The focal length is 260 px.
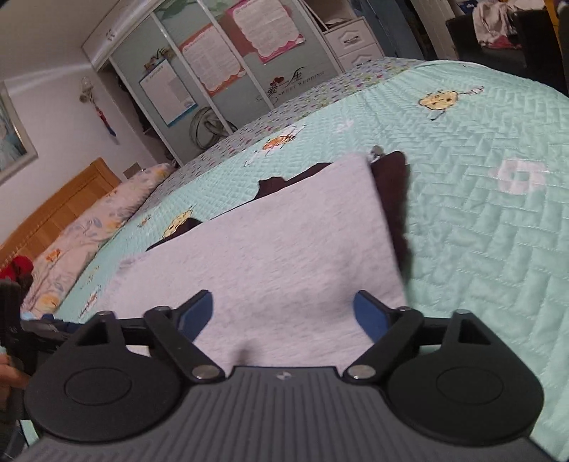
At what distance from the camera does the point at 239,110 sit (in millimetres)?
2256

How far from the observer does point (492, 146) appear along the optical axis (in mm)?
180

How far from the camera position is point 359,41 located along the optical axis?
172.4 cm

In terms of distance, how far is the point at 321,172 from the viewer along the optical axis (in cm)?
26.4

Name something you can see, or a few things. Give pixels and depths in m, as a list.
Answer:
- grey sweatshirt (271, 270): 0.203 m
- dark garment (393, 185): 0.203 m
- wooden headboard (57, 210): 1.355 m

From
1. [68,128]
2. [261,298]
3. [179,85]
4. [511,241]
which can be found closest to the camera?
[511,241]

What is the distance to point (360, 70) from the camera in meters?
1.08

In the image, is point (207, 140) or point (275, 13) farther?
point (207, 140)

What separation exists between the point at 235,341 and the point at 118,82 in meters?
3.37

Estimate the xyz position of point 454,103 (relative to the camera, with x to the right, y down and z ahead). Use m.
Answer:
(0.239, -0.181, 0.286)

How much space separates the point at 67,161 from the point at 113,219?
1079 millimetres

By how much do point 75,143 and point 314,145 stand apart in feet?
7.76

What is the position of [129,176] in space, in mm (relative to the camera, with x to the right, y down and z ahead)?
(-1510, -533, 2224)

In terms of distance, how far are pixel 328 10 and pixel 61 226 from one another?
2.81 metres

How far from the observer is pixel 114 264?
664 mm

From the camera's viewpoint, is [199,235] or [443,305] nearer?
[443,305]

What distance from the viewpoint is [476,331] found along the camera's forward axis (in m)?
0.07

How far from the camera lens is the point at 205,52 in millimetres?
1927
